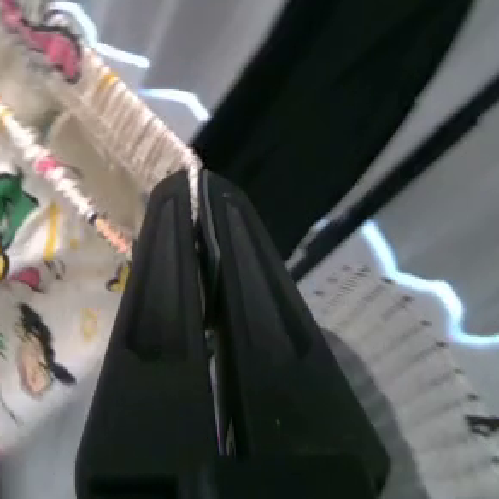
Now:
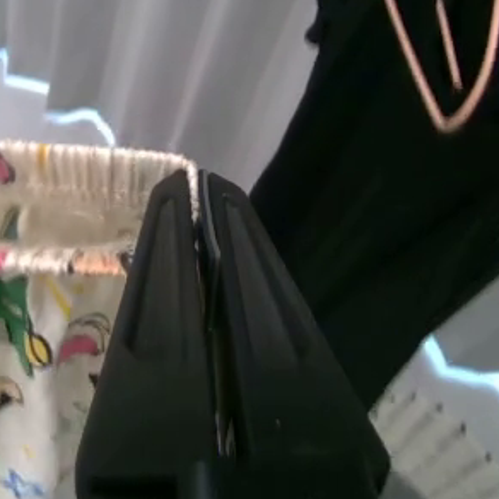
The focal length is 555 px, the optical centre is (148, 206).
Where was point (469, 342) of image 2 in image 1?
[419, 250]
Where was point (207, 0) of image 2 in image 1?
out of view
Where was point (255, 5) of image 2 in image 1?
out of view
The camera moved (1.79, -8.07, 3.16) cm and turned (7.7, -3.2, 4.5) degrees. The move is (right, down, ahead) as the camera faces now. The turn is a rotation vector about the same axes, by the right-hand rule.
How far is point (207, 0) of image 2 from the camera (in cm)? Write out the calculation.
In image 1: out of view, so can't triangulate
Estimated depth ≈ 115.3 cm
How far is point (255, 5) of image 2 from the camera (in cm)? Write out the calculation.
In image 1: out of view, so can't triangulate
Estimated depth ≈ 109.8 cm
